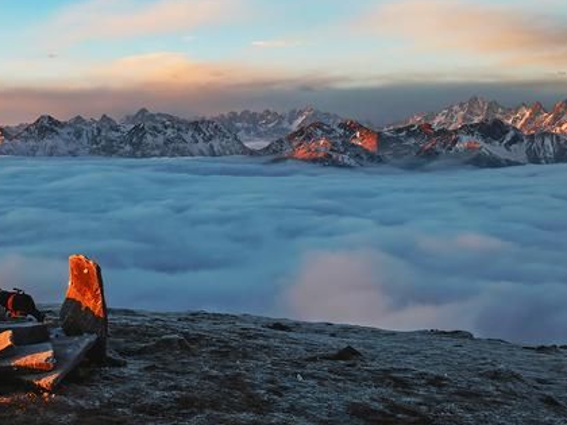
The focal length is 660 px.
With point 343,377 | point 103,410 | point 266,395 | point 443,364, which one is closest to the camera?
point 103,410

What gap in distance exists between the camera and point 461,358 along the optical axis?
116ft

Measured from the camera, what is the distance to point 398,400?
24.1m

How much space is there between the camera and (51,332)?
74.7 feet

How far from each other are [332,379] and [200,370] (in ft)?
17.2

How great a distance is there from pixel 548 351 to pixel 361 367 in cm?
2146

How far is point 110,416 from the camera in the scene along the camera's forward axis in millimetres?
18362

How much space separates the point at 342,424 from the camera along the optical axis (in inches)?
803

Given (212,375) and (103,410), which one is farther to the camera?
(212,375)

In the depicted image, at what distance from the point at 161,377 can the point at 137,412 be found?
3.61 m

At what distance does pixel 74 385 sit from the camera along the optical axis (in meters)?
20.0

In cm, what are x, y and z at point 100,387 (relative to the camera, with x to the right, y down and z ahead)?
(-568, 545, 2032)

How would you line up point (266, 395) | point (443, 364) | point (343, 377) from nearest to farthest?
point (266, 395), point (343, 377), point (443, 364)

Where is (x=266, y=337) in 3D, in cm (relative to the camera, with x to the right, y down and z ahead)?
(-88, 650, 3412)

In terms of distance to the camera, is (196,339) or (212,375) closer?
(212,375)

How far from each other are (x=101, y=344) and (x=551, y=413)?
16705mm

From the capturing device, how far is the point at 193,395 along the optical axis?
69.2ft

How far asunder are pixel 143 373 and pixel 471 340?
2955 cm

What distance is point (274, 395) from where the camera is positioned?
22396 mm

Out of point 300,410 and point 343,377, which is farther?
point 343,377

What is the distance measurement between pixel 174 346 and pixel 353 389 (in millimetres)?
7433

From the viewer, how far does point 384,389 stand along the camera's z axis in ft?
83.5

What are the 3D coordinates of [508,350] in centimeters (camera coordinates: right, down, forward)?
(1429, 878, 4250)
